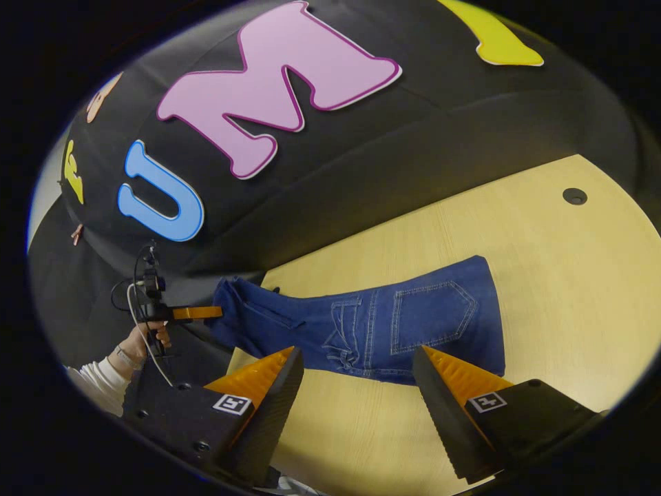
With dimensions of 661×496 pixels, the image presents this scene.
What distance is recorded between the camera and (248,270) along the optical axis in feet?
2.417

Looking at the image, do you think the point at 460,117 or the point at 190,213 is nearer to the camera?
the point at 460,117

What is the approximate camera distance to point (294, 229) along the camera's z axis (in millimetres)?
561

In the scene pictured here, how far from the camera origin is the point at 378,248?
19.61 inches

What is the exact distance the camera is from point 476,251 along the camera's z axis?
12.59 inches

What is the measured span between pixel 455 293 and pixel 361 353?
0.565ft

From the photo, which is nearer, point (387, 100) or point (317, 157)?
point (387, 100)

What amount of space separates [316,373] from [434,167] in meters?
0.509

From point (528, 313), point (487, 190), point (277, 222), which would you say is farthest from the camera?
point (277, 222)

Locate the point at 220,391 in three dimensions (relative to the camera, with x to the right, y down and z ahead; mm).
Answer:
(-60, 82, 80)

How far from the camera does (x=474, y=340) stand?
0.678 feet

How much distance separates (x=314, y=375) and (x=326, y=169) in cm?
45.1

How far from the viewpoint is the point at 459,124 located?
28.3cm

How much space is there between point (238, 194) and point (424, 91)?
442 mm

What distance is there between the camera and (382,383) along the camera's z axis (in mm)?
268

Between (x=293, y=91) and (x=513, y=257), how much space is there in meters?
0.468

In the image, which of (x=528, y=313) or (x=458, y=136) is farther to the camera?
(x=458, y=136)

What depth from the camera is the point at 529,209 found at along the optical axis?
277 mm

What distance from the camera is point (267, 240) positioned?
601 mm

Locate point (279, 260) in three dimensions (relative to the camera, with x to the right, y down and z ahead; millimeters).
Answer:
(-161, 43, 688)

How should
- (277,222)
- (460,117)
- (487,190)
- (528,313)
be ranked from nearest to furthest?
(528,313), (460,117), (487,190), (277,222)

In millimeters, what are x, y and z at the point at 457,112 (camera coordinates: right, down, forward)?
(208, -269, 264)

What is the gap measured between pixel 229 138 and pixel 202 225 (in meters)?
0.306
